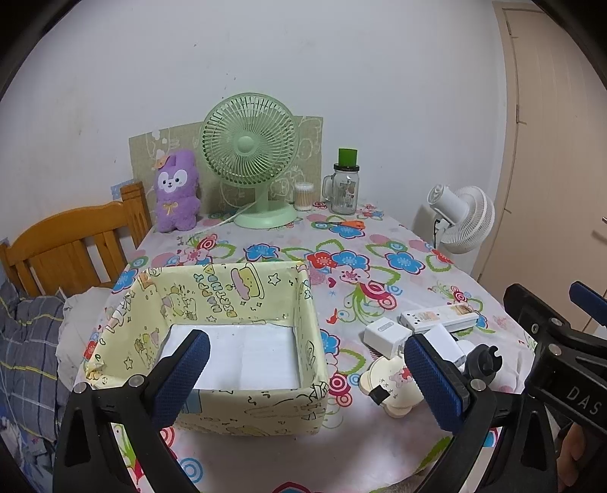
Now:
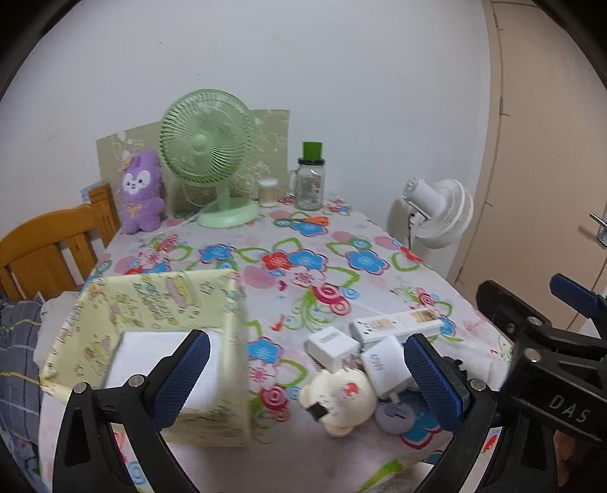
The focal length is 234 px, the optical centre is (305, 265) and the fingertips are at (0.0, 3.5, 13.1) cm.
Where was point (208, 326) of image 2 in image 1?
[268, 318]
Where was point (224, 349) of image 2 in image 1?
[310, 334]
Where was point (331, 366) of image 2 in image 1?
[389, 353]
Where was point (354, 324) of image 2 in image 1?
[403, 316]
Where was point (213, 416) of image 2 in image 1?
[314, 393]
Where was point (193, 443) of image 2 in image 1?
[264, 431]
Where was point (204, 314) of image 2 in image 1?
[266, 306]
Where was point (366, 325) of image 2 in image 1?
[415, 316]
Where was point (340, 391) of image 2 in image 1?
[398, 375]
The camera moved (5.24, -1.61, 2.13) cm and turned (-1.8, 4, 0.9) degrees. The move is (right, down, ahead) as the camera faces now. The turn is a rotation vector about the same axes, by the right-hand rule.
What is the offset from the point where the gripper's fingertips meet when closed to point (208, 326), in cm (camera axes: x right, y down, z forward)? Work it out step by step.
In image 1: (268, 318)
Lens distortion: too large to triangulate
Depth ~ 26.0 cm
Right of the camera ~ -11.8 cm
Down from the camera ~ 7.4 cm
From the fingertips = (right, down, depth) - fingertips = (-11.8, 7.4, 26.0) - (0.0, 3.5, 13.1) = (-11.8, 3.9, 12.9) cm
If I closed now, would that point be between the fingertips? no
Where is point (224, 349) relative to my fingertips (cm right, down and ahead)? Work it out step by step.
In image 1: (310, 334)
Lens distortion: too large to triangulate
Depth ~ 15.7 cm
Right of the camera ~ -6.0 cm
Down from the camera ~ 6.2 cm
From the fingertips = (right, down, depth) - fingertips = (-6.0, 6.2, 15.7) - (0.0, 3.5, 13.1) = (-6.0, 2.7, 2.6) cm
If I closed now, would that point be between the fingertips? no
